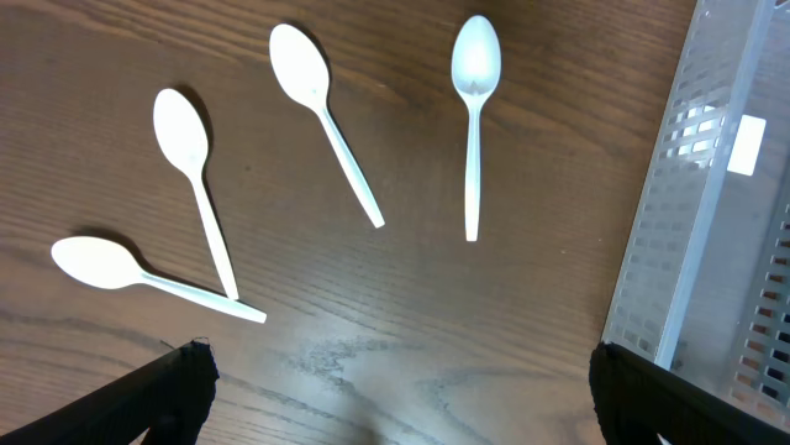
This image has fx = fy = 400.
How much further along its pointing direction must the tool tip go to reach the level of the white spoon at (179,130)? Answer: Looks like 23.5 cm.
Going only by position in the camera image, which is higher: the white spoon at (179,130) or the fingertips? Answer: The white spoon at (179,130) is higher in the camera image.
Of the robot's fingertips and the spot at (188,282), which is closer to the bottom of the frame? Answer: The robot's fingertips are closer to the bottom edge than the spot at (188,282).
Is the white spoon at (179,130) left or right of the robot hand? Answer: Left, judging by the image.
